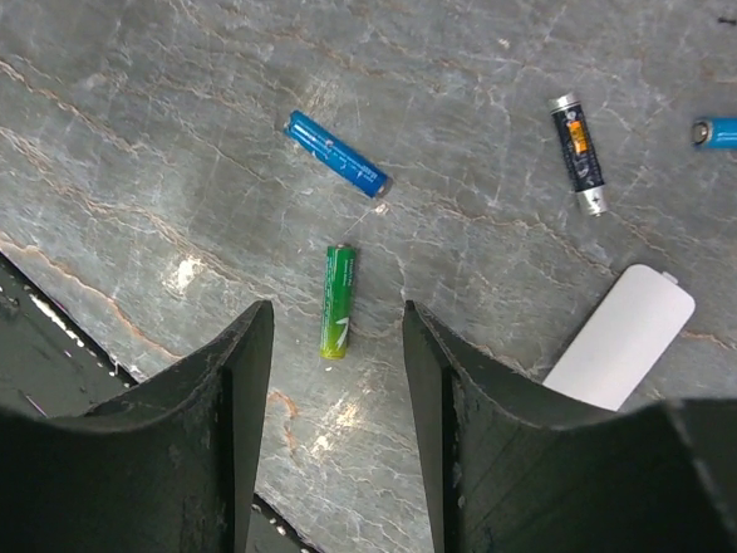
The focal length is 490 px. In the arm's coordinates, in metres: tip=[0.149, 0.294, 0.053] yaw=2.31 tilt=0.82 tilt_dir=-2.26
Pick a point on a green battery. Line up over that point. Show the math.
Green battery: pixel (340, 257)
Going straight down, the gripper lands at: (350, 294)
Error right in the image ≈ -0.003 m
Error up in the image ≈ 0.014 m
Image right, in the arm's axes = (cos(yaw), sin(yaw)) = (cos(2.31), sin(2.31)) = (-0.674, 0.739)
Image up, in the arm's axes = (-sin(yaw), cos(yaw)) = (-0.739, -0.674)
Move = error right × image right + error up × image up = -0.003 × (-0.674, 0.739) + 0.014 × (-0.739, -0.674) = (-0.008, -0.012) m
Target = tip + move = (0.149, 0.294) + (-0.008, -0.012) = (0.141, 0.282) m
Distance to move = √((-0.008)² + (-0.012)²) = 0.014 m
Lined up already (within 0.02 m)? 0.014 < 0.02, so yes
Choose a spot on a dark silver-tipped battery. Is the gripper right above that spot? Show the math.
Dark silver-tipped battery: pixel (580, 160)
Going straight down, the gripper lands at: (350, 294)
Error right in the image ≈ 0.079 m
Error up in the image ≈ 0.048 m
Image right, in the arm's axes = (cos(yaw), sin(yaw)) = (cos(2.31), sin(2.31)) = (-0.674, 0.739)
Image up, in the arm's axes = (-sin(yaw), cos(yaw)) = (-0.739, -0.674)
Move = error right × image right + error up × image up = 0.079 × (-0.674, 0.739) + 0.048 × (-0.739, -0.674) = (-0.089, 0.026) m
Target = tip + move = (0.149, 0.294) + (-0.089, 0.026) = (0.060, 0.320) m
Distance to move = √((-0.089)² + 0.026²) = 0.093 m
Lined up (within 0.02 m)? 0.093 ≥ 0.02, so no
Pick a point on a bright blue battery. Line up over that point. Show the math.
Bright blue battery: pixel (304, 131)
Going straight down, the gripper lands at: (350, 294)
Error right in the image ≈ -0.016 m
Error up in the image ≈ 0.061 m
Image right, in the arm's axes = (cos(yaw), sin(yaw)) = (cos(2.31), sin(2.31)) = (-0.674, 0.739)
Image up, in the arm's axes = (-sin(yaw), cos(yaw)) = (-0.739, -0.674)
Move = error right × image right + error up × image up = -0.016 × (-0.674, 0.739) + 0.061 × (-0.739, -0.674) = (-0.034, -0.053) m
Target = tip + move = (0.149, 0.294) + (-0.034, -0.053) = (0.115, 0.241) m
Distance to move = √((-0.034)² + (-0.053)²) = 0.063 m
Lined up already (within 0.02 m)? 0.063 ≥ 0.02, so no
